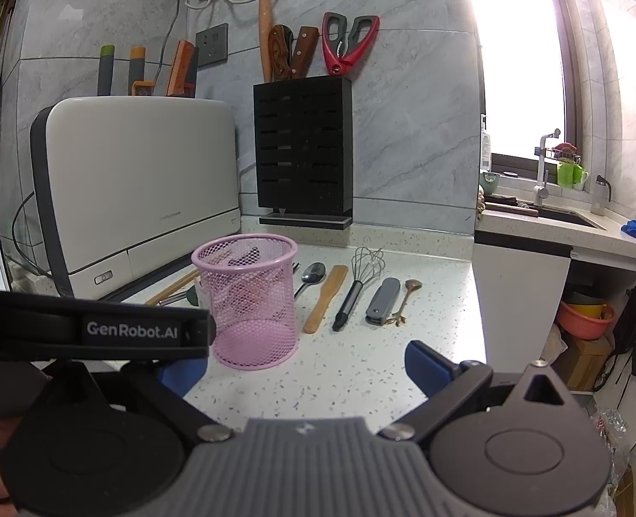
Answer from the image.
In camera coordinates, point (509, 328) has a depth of 93.7 cm.
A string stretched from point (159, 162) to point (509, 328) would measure 111.8 cm.
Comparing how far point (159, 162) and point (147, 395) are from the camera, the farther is point (159, 162).
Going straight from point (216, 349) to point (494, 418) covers 24.8 cm.
